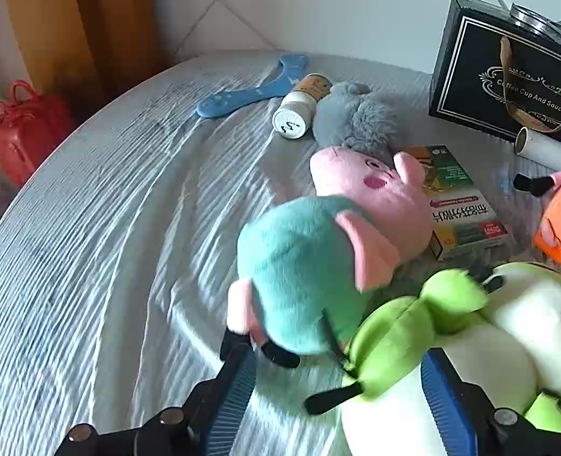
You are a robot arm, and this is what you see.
How far away from the viewer does the surface at [515, 150] sit (m)?

roughly 0.380 meters

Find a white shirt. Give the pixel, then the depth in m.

can't see any white shirt

Check whether the distance from the camera to the surface at [270, 102] is below 0.9 meters. True or false?

true

Judging from the image, how far is the white roll at [545, 151] from the surface at [275, 251] (m)?

roughly 0.406 meters

